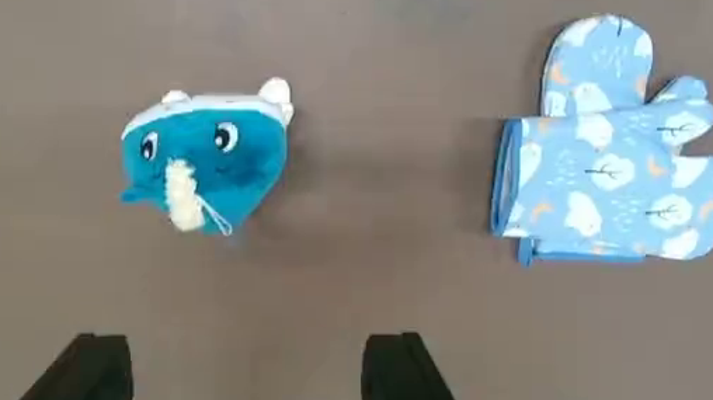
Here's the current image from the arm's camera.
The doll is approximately 13.4cm in width.
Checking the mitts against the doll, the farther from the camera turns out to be the mitts.
